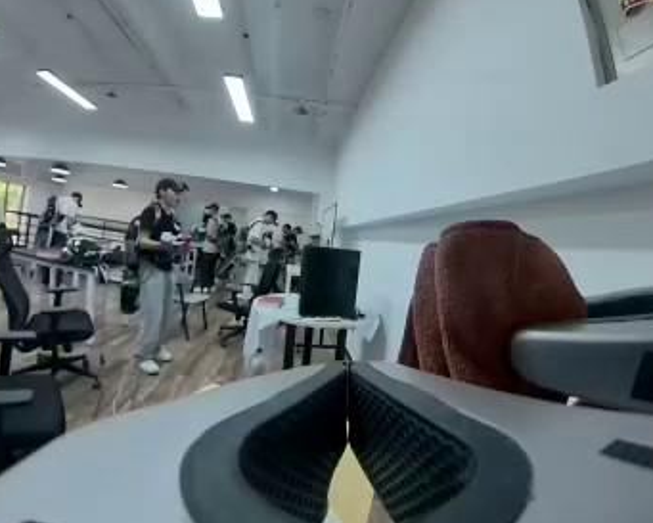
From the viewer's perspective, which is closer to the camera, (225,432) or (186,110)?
(225,432)

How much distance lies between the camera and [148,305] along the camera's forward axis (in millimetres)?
2433

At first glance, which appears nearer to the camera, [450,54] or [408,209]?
[450,54]

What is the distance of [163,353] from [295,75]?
3504 mm

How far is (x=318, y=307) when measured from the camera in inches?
78.38

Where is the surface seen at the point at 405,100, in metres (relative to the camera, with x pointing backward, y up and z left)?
(-1.828, 1.150, -0.562)

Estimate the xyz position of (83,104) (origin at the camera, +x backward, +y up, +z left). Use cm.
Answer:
(-335.1, 228.1, 383.6)

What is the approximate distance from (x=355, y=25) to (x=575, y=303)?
9.788ft

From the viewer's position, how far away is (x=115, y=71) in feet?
11.157

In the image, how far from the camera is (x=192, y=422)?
70 mm

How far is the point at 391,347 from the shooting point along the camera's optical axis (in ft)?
6.609

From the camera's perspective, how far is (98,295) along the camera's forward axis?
152.43 inches

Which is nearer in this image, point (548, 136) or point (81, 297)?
point (548, 136)

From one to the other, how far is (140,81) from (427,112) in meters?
4.730

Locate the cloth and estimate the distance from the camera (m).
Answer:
[495,301], 0.126 m

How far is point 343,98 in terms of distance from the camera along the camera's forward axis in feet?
11.468

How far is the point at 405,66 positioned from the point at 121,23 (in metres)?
3.188

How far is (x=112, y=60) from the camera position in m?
3.115
